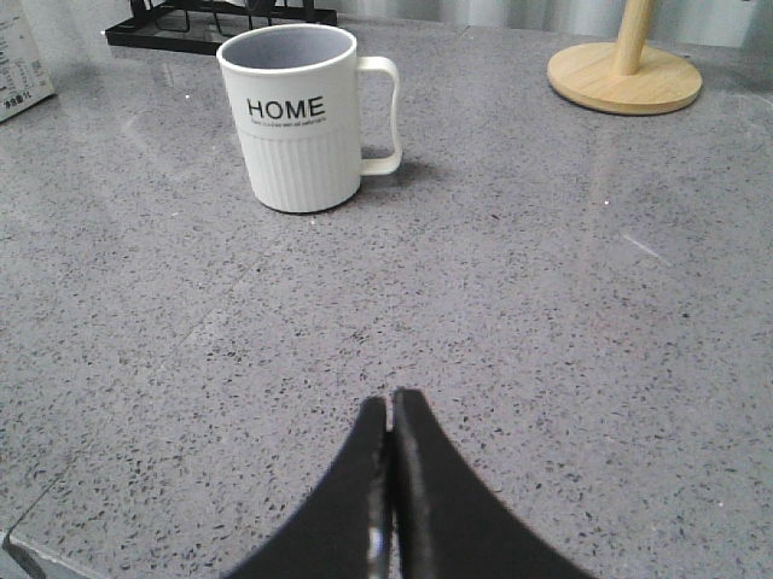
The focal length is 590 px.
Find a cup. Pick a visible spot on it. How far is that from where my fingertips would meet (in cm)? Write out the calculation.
Where the fingertips would meet: at (395, 437), depth ≈ 11.7 cm
Cup: at (288, 72), depth ≈ 31.4 cm
Forward = object depth − fingertip depth = 31.4 − 11.7 = 19.7 cm
Right of the fingertips ≈ -5.6 cm
Down from the fingertips ≈ -14.0 cm
Straight-line distance = √(forward² + right² + down²) = √(19.7² + (-5.6)² + (-14.0)²) = 24.8 cm
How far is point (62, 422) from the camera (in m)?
0.262
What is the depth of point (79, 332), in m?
0.307
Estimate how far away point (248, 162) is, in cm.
37.4
